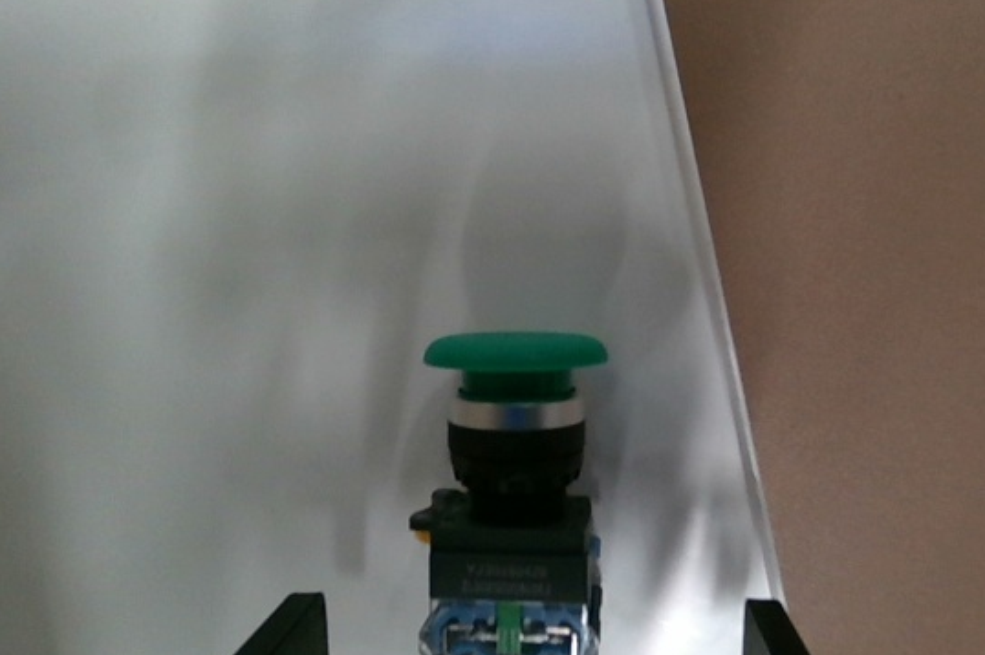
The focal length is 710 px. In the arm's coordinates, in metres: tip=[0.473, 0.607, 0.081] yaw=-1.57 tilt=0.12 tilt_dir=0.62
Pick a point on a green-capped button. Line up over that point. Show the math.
Green-capped button: pixel (513, 520)
Going straight down, the gripper lands at: (541, 615)
Offset right in the picture ~ -0.004 m
Offset up in the picture ~ 0.025 m
Picture right, in the arm's axes = (cos(yaw), sin(yaw)) = (cos(-1.57), sin(-1.57)) = (0.001, -1.000)
Picture up, in the arm's axes = (-sin(yaw), cos(yaw)) = (1.000, 0.001)
Move = offset right * picture right + offset up * picture up = -0.004 * (0.001, -1.000) + 0.025 * (1.000, 0.001) = (0.025, 0.004) m
Goal = tip + move = (0.473, 0.607) + (0.025, 0.004) = (0.498, 0.611) m
Length of the move = sqrt(0.025**2 + 0.004**2) = 0.025 m
Lined up before moving (within 0.02 m)? 0.025 >= 0.02, so no
